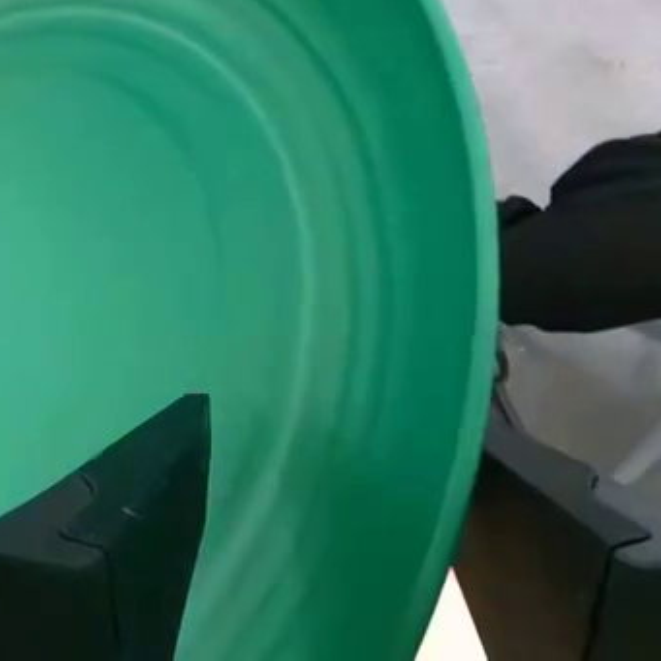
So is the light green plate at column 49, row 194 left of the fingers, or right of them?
left
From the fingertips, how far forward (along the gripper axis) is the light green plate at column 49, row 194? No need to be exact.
0.06 metres
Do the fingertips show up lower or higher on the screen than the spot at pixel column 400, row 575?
higher
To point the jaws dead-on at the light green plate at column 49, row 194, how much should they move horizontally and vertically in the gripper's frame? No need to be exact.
left 0.06 metres and up 0.03 metres
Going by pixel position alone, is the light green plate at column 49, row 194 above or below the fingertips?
above
